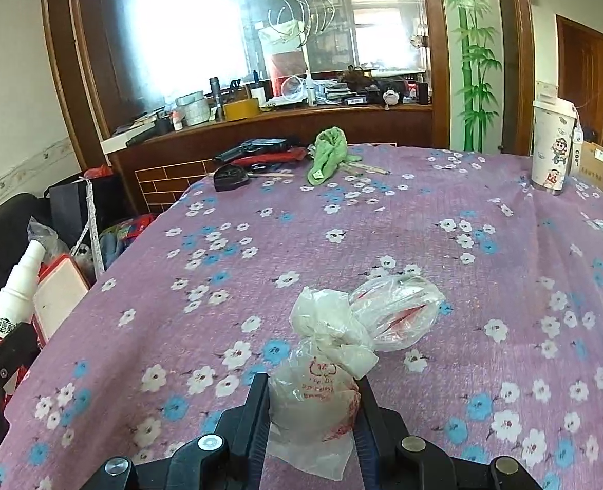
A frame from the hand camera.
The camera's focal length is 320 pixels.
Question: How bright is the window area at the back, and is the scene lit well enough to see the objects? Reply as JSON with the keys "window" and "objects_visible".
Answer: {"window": "overexposed", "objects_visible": true}

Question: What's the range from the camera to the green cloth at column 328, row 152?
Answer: 58.0 cm.

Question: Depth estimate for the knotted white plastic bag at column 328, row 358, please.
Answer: 9.9 cm.

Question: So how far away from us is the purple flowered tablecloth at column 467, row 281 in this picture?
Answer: 28.9 cm.

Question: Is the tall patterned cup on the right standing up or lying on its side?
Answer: The cup is standing upright.

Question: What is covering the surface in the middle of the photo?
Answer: A purple cloth with white and blue flowers

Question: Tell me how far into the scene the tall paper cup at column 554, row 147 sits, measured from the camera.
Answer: 41.0 cm.

